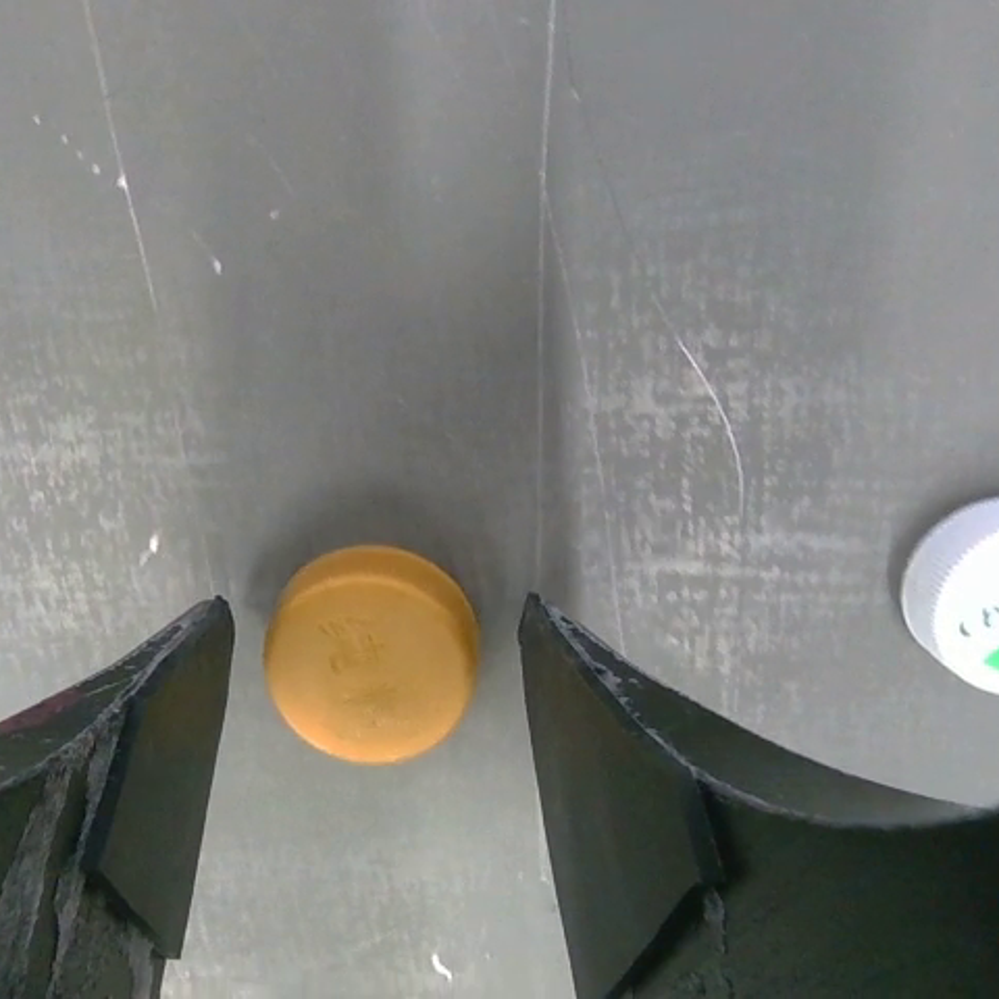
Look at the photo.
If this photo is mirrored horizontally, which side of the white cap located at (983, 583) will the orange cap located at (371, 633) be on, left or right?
right
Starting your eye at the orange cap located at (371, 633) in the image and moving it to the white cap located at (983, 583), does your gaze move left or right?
right
